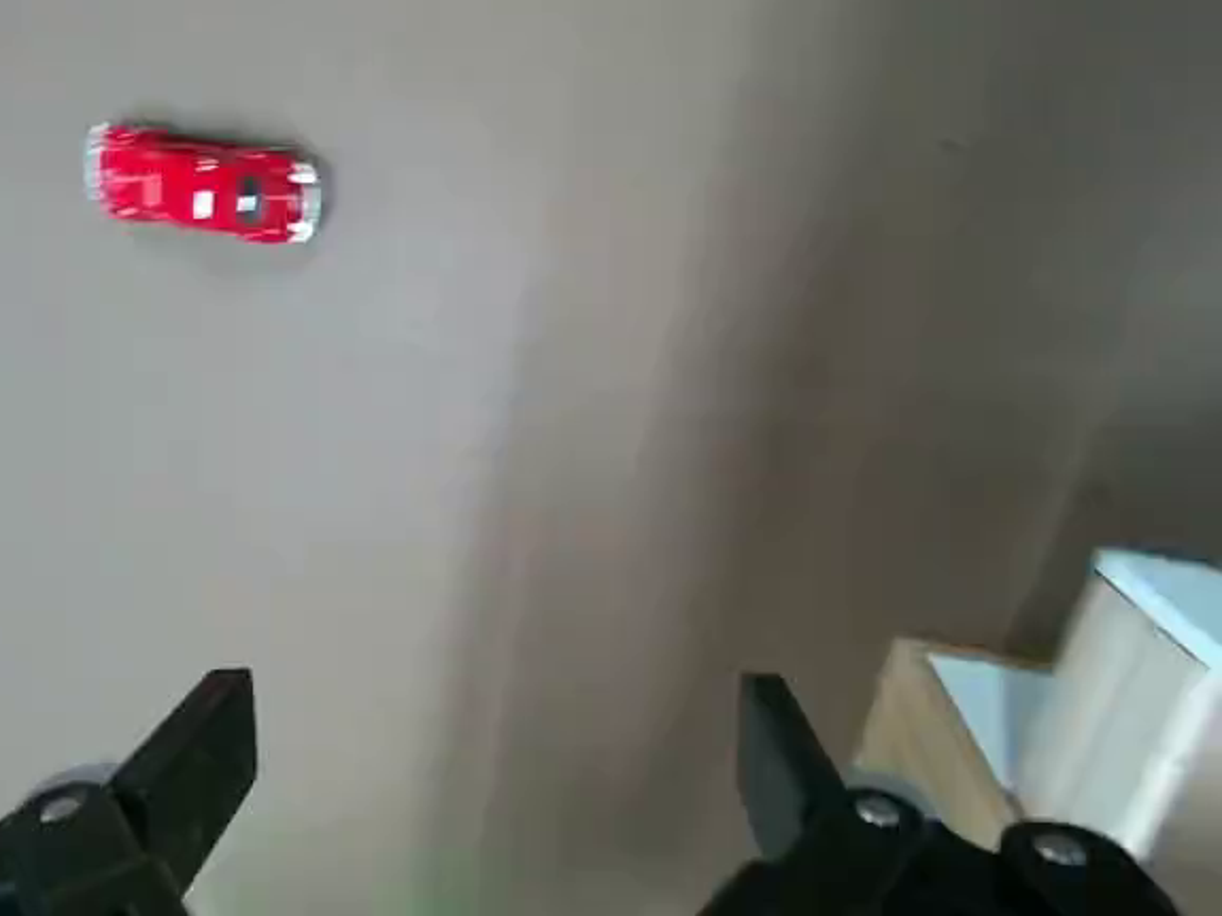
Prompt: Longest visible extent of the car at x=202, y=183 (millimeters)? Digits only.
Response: 115

